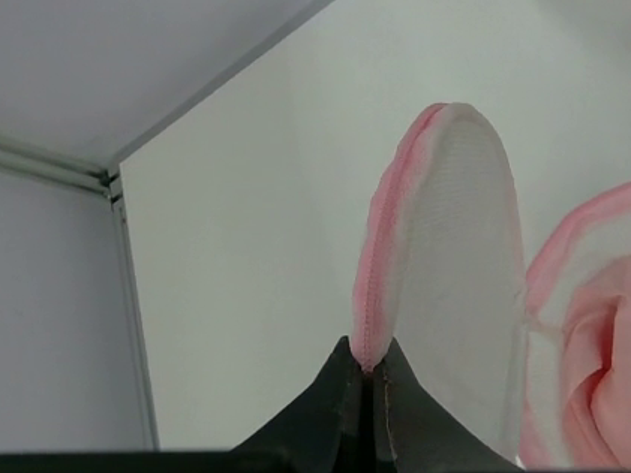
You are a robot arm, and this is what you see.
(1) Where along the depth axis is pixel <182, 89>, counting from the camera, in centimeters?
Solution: Around 67.9 centimeters.
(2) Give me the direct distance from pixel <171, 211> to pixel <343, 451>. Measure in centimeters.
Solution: Around 61.6 centimeters.
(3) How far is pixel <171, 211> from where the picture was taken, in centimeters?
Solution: Around 66.8 centimeters.
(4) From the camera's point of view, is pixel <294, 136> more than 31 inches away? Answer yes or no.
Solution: No.
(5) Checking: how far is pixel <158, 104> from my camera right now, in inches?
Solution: Around 27.4 inches.
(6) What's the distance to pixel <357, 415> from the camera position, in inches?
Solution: Around 3.7 inches.
